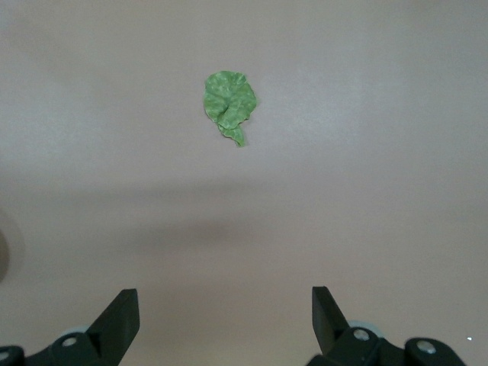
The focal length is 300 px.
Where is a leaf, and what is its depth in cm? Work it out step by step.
Position in the image: (229, 98)
Opposite edges: (226, 136), (233, 71)
Apparent span = sqrt((233 - 226)^2 + (136 - 71)^2) = 65 px
True span ≈ 12.5 cm
Depth = focal length * true span / apparent span = 300 * 12.5 / 65 = 57.7 cm
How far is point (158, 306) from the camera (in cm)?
64.4
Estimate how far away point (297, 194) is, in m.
0.60
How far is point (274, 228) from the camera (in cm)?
61.1
